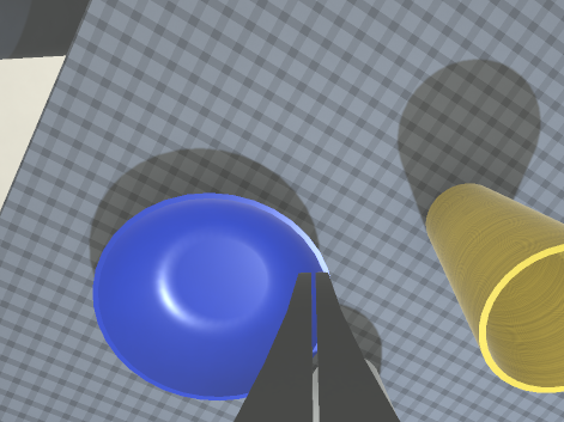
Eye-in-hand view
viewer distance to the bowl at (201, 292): 29.5 cm
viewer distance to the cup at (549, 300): 22.4 cm
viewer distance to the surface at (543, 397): 32.8 cm
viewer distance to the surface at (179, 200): 24.2 cm
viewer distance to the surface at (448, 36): 24.2 cm
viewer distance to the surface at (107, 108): 25.9 cm
